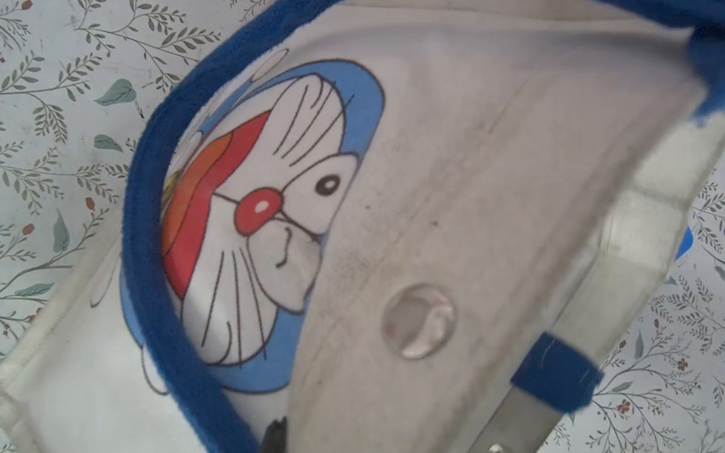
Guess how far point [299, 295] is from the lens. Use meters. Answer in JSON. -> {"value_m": 0.114}
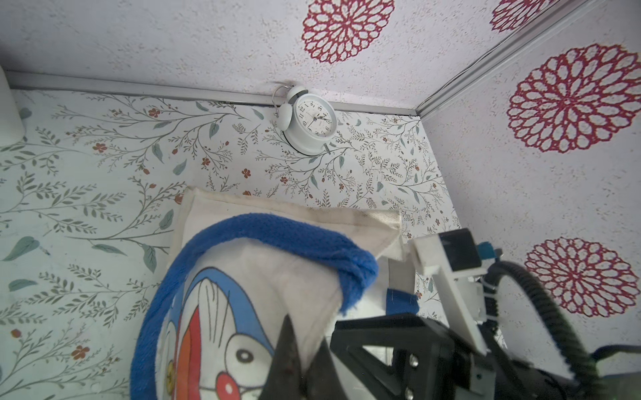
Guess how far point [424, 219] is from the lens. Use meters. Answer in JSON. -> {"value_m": 0.570}
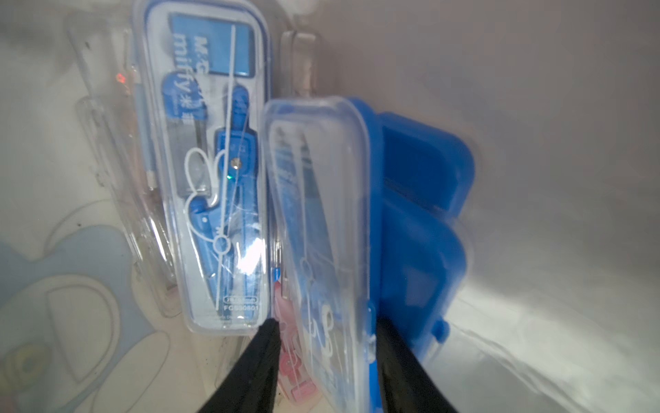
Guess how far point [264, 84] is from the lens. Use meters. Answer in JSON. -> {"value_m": 0.101}
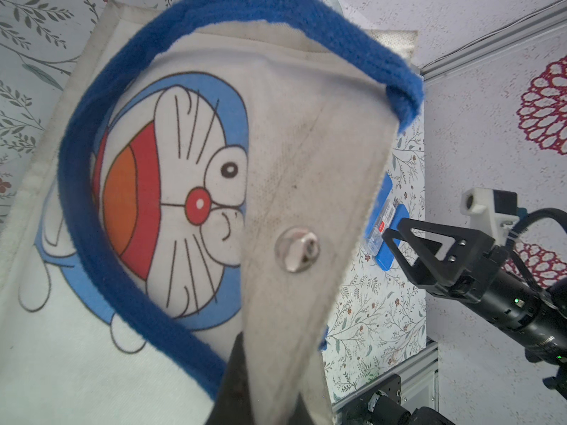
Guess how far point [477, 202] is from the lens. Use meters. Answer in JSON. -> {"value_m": 0.333}
